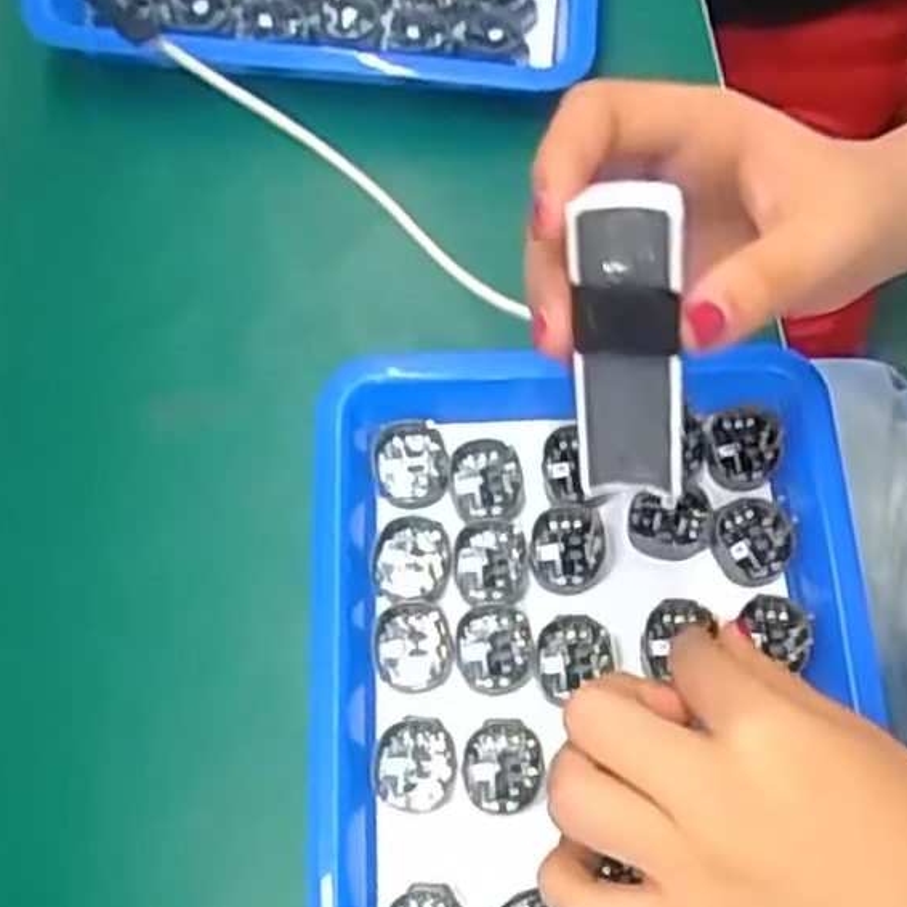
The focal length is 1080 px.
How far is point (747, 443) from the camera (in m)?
0.376
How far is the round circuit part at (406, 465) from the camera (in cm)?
37.2
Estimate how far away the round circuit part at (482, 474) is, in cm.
36.8
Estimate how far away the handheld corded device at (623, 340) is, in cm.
27.8
